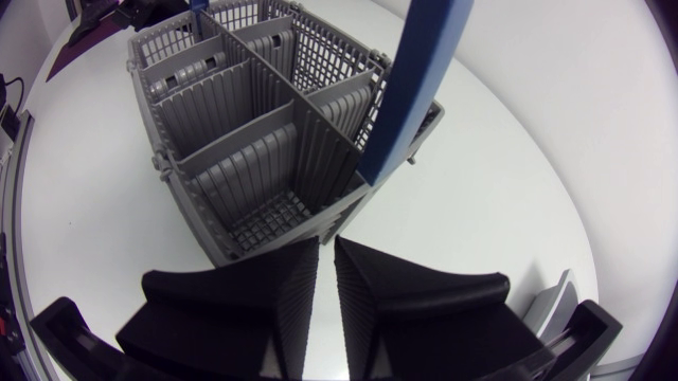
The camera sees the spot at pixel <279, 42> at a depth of 7.9 inches.
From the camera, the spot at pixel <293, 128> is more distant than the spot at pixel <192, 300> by 4.3 inches.
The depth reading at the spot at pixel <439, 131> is 11.9 inches.
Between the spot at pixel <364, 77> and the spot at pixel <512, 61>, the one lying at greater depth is the spot at pixel <512, 61>.
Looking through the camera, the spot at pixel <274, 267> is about 2.5 inches away.
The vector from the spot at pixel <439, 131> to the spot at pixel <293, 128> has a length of 9.2 inches.
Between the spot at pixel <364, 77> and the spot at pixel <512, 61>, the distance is 17.1 inches.
